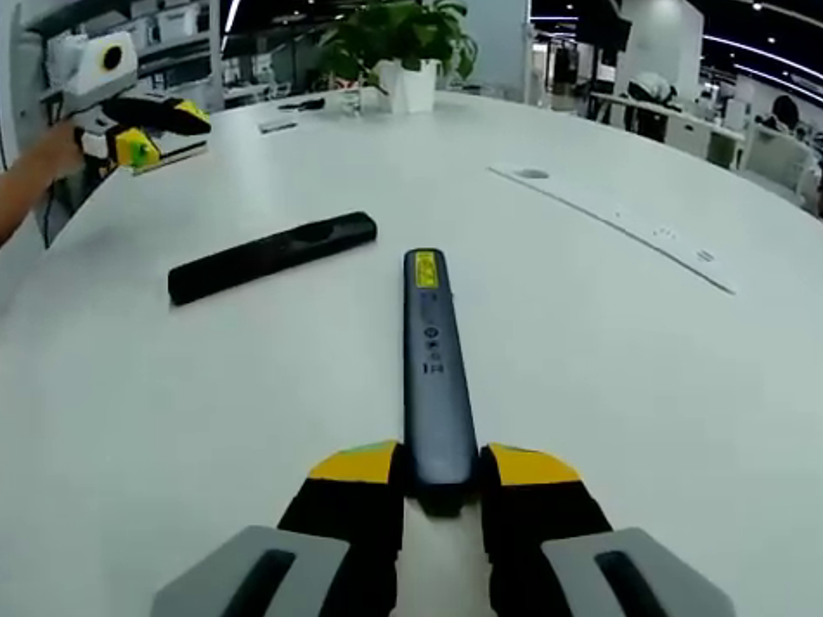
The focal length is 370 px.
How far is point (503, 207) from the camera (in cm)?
31.7
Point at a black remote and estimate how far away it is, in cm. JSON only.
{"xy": [274, 257], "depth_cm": 21.6}
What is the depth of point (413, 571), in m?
0.088
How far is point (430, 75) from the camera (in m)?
0.736
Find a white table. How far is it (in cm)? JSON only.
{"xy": [716, 432], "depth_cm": 12.2}
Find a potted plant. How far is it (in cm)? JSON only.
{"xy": [395, 33], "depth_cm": 59.8}
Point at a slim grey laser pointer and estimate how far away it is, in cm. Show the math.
Pixel: (432, 364)
Edges: (405, 382), (467, 381)
Span in pixels = sqrt((467 - 405)^2 + (382 - 381)^2) = 62 px
Physical span ≈ 2.4 cm
Depth = focal length * physical span / span in pixels = 370 * 2.4 / 62 = 14.3 cm
